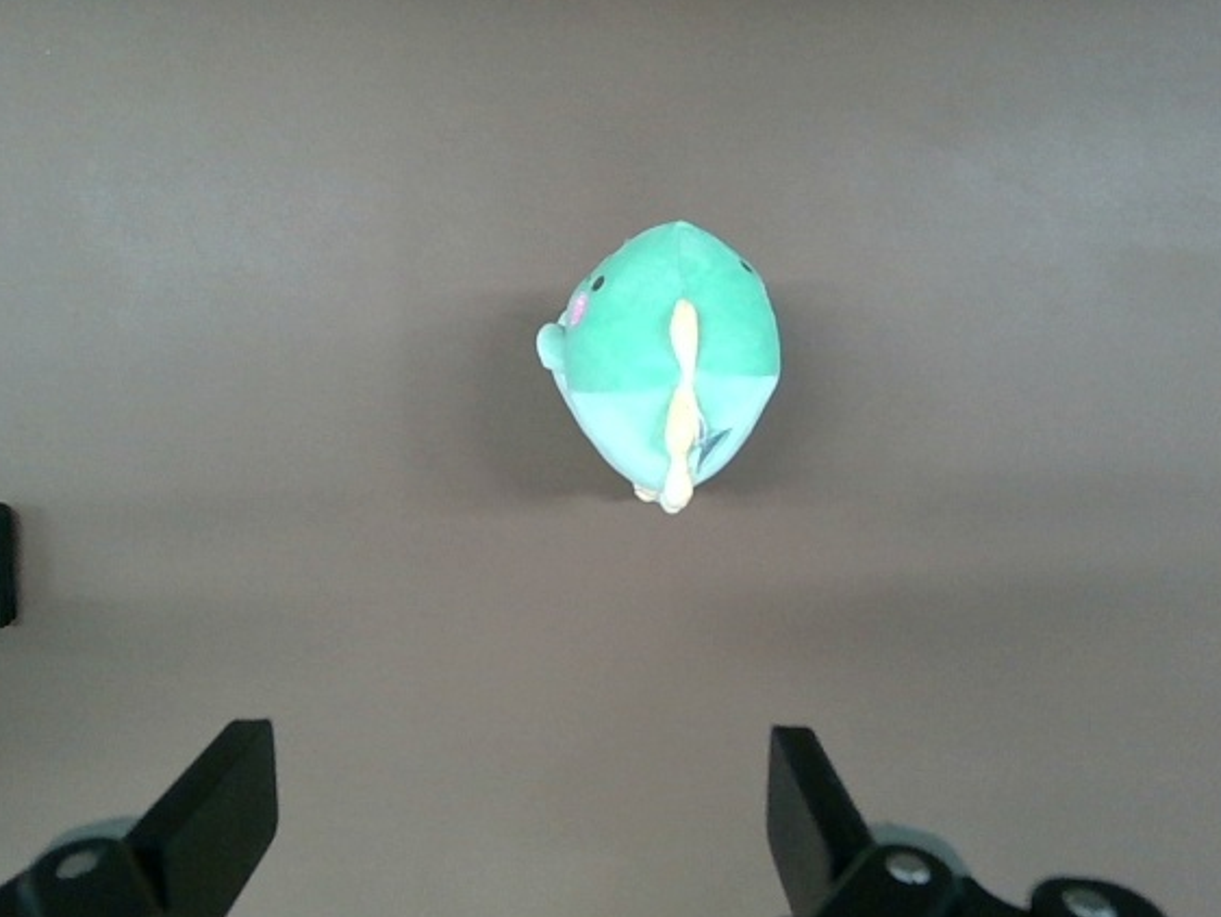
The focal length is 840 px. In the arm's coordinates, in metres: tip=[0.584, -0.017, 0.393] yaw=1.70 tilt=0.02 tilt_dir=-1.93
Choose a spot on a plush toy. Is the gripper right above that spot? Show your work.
Plush toy: pixel (659, 350)
Spot straight below the gripper: (573, 467)
Error right in the image ≈ 0.042 m
Error up in the image ≈ 0.076 m
Image right, in the arm's axes = (cos(yaw), sin(yaw)) = (cos(1.70), sin(1.70)) = (-0.129, 0.992)
Image up, in the arm's axes = (-sin(yaw), cos(yaw)) = (-0.992, -0.129)
Move = error right × image right + error up × image up = 0.042 × (-0.129, 0.992) + 0.076 × (-0.992, -0.129) = (-0.081, 0.032) m
Goal = tip + move = (0.584, -0.017) + (-0.081, 0.032) = (0.503, 0.015) m
Distance to move = √((-0.081)² + 0.032²) = 0.087 m
Lined up (within 0.02 m)? 0.087 ≥ 0.02, so no
